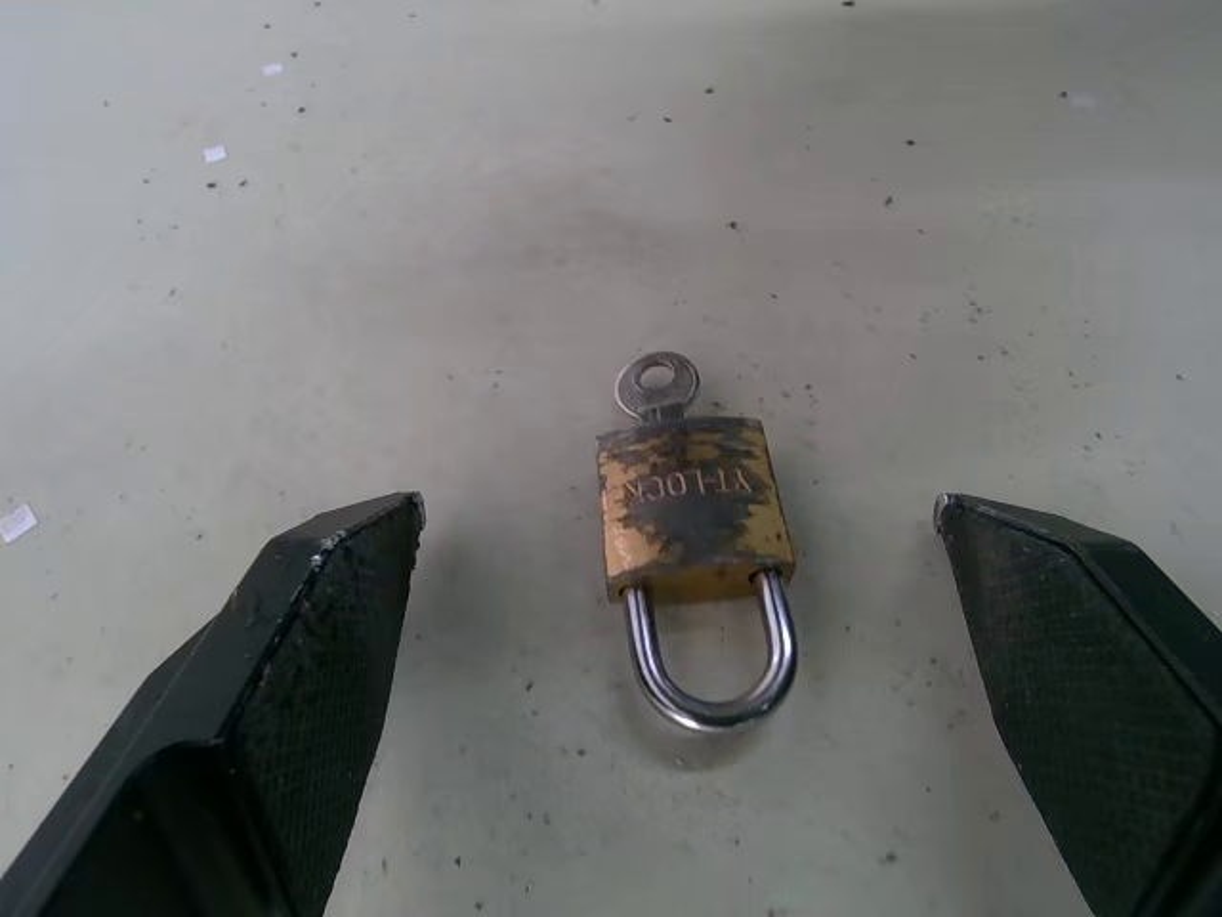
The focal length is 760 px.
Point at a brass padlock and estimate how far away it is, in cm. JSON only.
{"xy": [694, 520], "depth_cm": 9.4}
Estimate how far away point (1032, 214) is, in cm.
13.9
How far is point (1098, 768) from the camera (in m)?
0.07
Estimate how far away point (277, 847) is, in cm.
6.4
